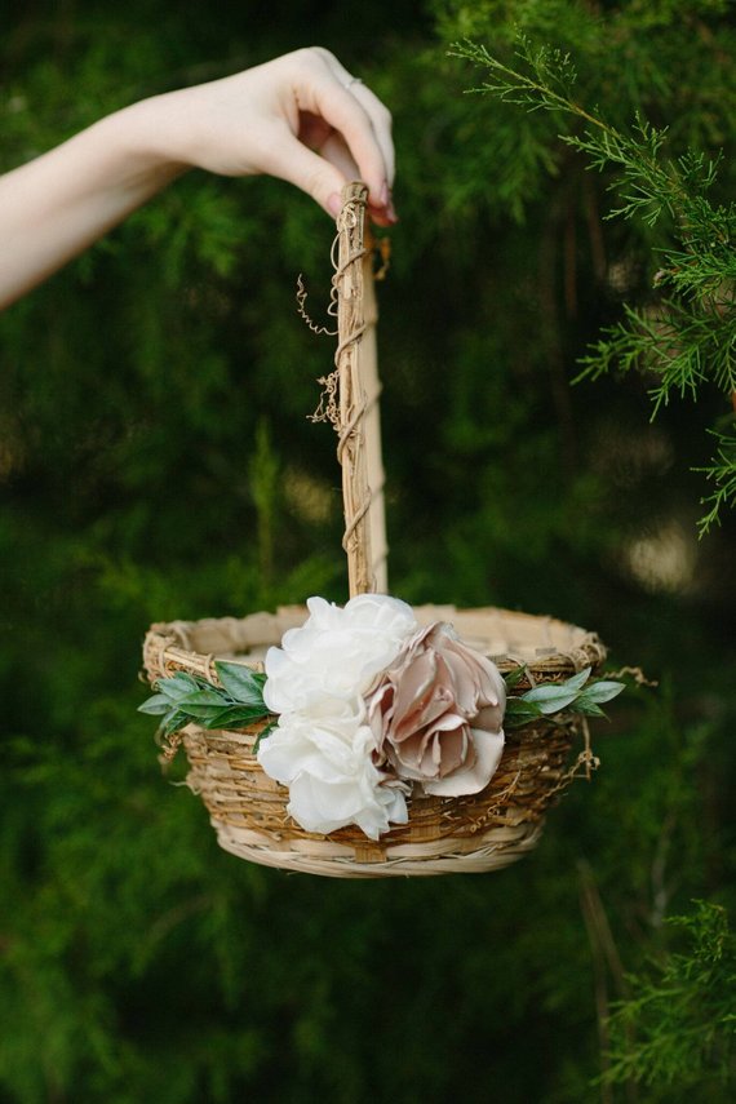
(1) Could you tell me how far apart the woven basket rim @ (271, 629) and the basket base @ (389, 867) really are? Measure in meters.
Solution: 0.272
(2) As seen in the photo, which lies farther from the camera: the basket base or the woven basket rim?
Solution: woven basket rim
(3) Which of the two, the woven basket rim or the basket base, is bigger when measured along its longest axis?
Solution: woven basket rim
